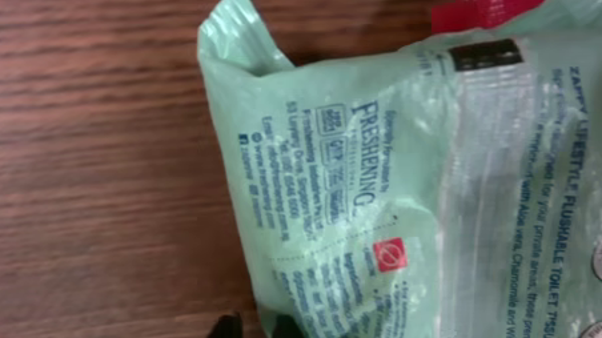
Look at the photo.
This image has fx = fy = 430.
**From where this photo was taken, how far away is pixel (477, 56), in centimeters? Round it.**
8

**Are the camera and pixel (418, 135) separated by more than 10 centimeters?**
no

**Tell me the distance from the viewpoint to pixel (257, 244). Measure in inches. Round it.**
3

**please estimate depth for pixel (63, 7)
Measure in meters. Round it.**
0.09

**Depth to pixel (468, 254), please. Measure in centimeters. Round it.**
9

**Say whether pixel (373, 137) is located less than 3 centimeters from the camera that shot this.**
no

